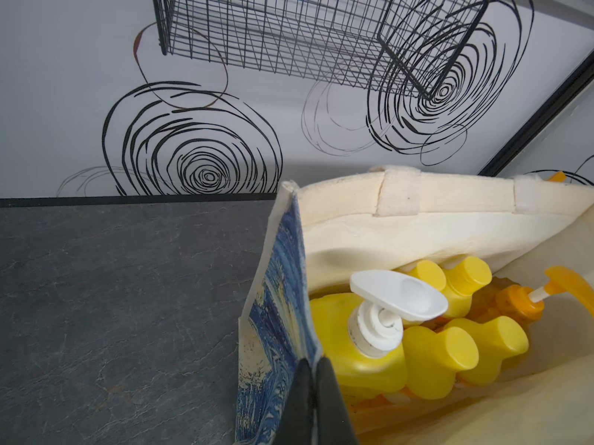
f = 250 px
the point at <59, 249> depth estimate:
40.3 cm
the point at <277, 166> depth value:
54.8 cm
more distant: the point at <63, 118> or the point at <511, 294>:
the point at <63, 118>
